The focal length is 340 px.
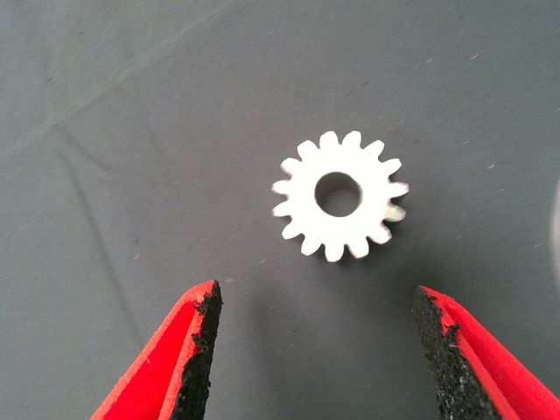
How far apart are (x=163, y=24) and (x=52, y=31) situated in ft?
0.214

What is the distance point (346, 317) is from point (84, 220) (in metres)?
0.123

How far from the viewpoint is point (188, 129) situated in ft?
0.494

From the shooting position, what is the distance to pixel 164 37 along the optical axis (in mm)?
162

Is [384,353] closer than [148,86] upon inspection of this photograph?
Yes

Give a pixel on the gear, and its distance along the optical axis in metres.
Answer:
[340,197], 0.131 metres

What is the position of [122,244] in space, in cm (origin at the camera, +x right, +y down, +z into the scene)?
(-7.1, 1.4, 14.8)

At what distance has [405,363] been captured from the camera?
0.119 meters

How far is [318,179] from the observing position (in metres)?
0.117

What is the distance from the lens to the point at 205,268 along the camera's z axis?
0.456ft

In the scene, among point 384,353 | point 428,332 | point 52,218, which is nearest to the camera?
point 428,332

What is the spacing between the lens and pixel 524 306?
0.115 metres

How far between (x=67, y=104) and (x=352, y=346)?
0.566ft

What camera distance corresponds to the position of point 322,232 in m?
0.114

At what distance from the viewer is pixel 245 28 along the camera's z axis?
0.153m

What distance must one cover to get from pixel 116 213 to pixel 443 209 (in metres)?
0.136

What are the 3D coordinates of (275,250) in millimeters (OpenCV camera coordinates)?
(-4, 15, 134)

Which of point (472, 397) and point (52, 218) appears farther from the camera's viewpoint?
point (52, 218)
